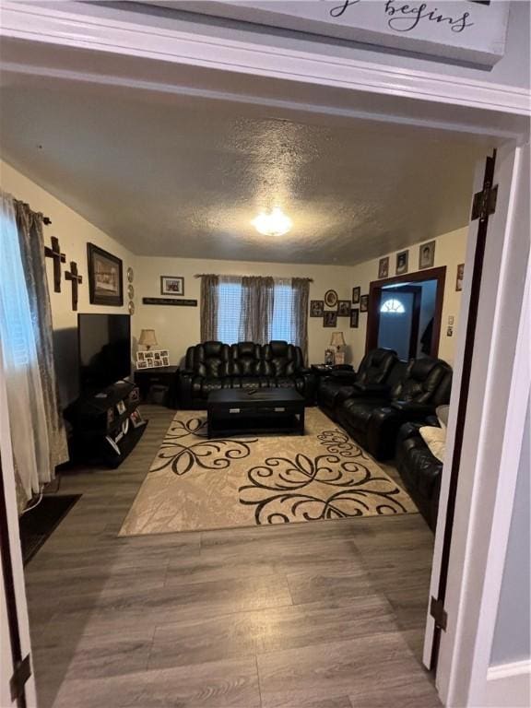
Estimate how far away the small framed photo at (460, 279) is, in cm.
334.4
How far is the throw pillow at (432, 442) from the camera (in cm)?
217.4
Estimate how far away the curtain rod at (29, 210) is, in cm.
240.0
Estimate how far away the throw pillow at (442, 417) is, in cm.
223.4
